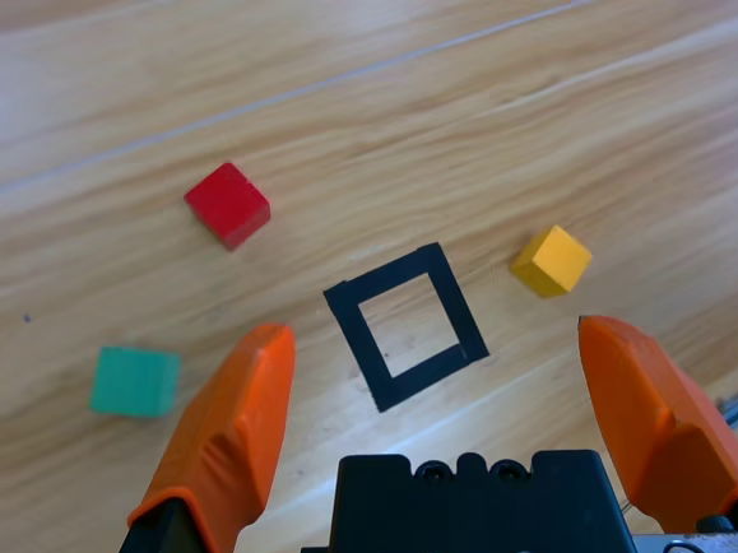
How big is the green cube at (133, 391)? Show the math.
True span ~ 4.2 cm
Endpoints: (131, 416), (139, 349)
Span in pixels = sqrt((139 - 131)**2 + (416 - 349)**2) = 67 px
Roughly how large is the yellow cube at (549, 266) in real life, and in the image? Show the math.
True span ~ 5.2 cm
Endpoints: (532, 288), (573, 238)
Span in pixels = sqrt((573 - 532)**2 + (288 - 238)**2) = 65 px
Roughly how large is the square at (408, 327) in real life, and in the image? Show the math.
True span ~ 10.0 cm
Endpoints: (381, 268), (435, 383)
Span in pixels = sqrt((435 - 381)**2 + (383 - 268)**2) = 127 px
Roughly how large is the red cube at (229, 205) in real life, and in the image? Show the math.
True span ~ 4.7 cm
Endpoints: (206, 178), (253, 232)
Span in pixels = sqrt((253 - 206)**2 + (232 - 178)**2) = 72 px
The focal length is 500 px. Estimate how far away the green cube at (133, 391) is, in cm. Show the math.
Depth = focal length * true span / span in pixels = 500 * 4.2 / 67 = 31.3 cm
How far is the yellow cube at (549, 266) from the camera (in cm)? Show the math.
Depth = focal length * true span / span in pixels = 500 * 5.2 / 65 = 40.0 cm
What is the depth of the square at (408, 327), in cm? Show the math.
Depth = focal length * true span / span in pixels = 500 * 10.0 / 127 = 39.4 cm
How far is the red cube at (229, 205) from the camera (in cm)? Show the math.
Depth = focal length * true span / span in pixels = 500 * 4.7 / 72 = 32.6 cm
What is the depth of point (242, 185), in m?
0.339
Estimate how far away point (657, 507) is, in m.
0.104
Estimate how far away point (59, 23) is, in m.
0.359
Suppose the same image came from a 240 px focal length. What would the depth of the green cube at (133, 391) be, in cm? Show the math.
Depth = focal length * true span / span in pixels = 240 * 4.2 / 67 = 15.0 cm
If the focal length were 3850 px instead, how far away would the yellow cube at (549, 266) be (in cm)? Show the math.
Depth = focal length * true span / span in pixels = 3850 * 5.2 / 65 = 308.0 cm
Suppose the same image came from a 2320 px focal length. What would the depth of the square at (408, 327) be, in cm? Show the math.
Depth = focal length * true span / span in pixels = 2320 * 10.0 / 127 = 182.7 cm
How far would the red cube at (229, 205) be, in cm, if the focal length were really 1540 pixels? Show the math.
Depth = focal length * true span / span in pixels = 1540 * 4.7 / 72 = 100.5 cm
